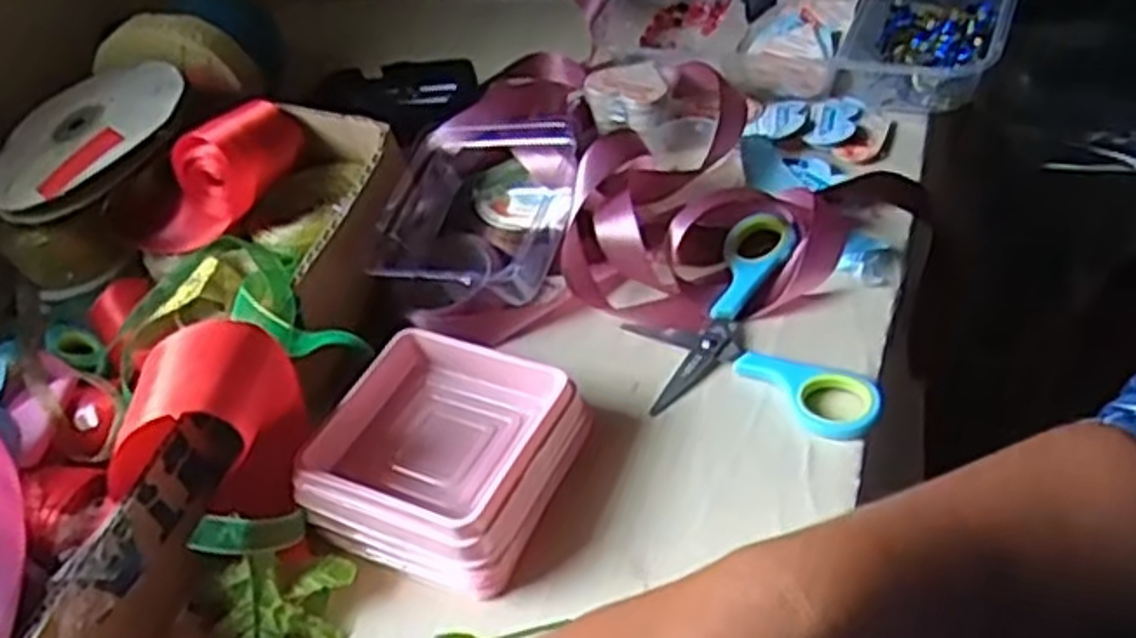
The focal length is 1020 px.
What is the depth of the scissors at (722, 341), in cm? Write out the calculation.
Opposite edges: (650, 408), (881, 407)
Actual size across the view: about 10.1 cm
Size in the image = sqrt((881 - 650)^2 + (408 - 407)^2) = 231 px
Depth = focal length * actual size / size in the image = 1020 * 10.1 / 231 = 44.6 cm
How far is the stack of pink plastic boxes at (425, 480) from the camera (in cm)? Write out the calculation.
Opposite edges: (493, 349), (378, 563)
Actual size across the view: about 9.9 cm
Size in the image = sqrt((493 - 378)^2 + (563 - 349)^2) = 243 px
Depth = focal length * actual size / size in the image = 1020 * 9.9 / 243 = 41.6 cm
